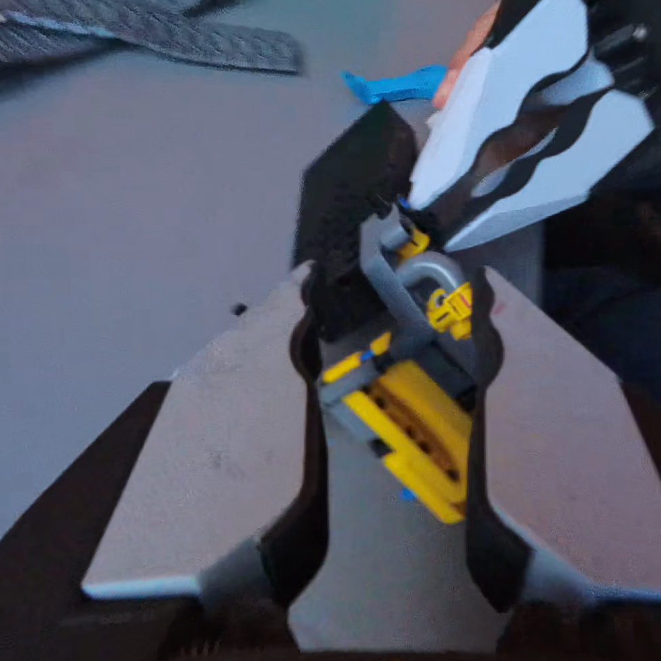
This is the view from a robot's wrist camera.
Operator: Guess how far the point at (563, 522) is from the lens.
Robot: Maybe 7 cm.
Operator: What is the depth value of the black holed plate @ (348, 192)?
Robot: Roughly 21 cm from the viewpoint.
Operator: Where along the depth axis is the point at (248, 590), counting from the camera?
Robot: Somewhere near 7 cm.
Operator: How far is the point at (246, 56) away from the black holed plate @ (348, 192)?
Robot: I get 17 cm.
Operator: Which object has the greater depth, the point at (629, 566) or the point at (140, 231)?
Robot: The point at (140, 231), it's more distant.
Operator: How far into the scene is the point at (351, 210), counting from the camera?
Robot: I'd estimate 20 cm.
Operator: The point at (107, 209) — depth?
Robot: Close to 26 cm.
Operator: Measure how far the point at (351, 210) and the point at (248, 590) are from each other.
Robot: Close to 15 cm.
